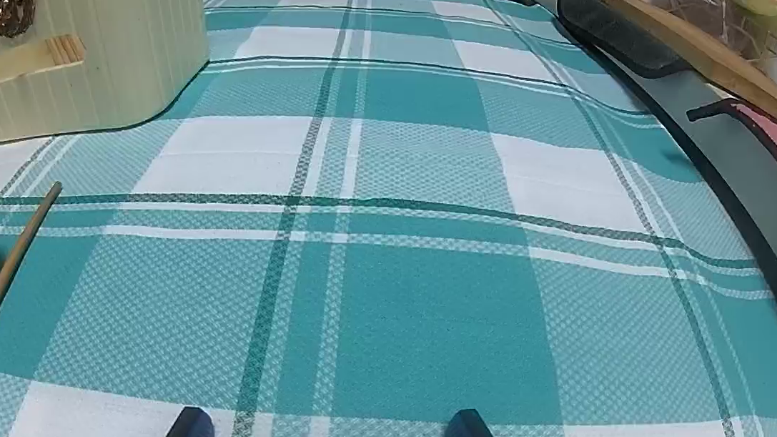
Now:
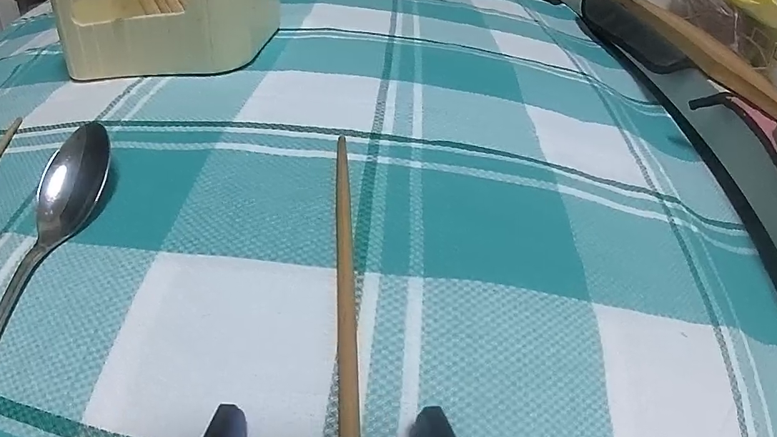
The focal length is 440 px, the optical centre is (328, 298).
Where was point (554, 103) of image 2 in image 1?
[526, 127]
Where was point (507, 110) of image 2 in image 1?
[467, 144]
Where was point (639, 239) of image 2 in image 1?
[633, 312]
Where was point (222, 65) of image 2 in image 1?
[132, 117]
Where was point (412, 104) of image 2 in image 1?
[347, 148]
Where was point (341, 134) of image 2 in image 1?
[249, 203]
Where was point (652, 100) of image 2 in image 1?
[642, 109]
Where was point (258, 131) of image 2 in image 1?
[154, 207]
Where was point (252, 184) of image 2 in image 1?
[136, 285]
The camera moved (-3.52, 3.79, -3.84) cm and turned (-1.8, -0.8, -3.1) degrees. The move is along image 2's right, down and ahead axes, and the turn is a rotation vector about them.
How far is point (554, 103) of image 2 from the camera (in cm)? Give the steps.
Same point in image 1: (526, 127)
Lens distortion: too large to triangulate
Depth ≈ 26.6 cm
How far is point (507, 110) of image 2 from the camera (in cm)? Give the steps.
Same point in image 1: (467, 144)
Lens distortion: too large to triangulate
Depth ≈ 25.0 cm
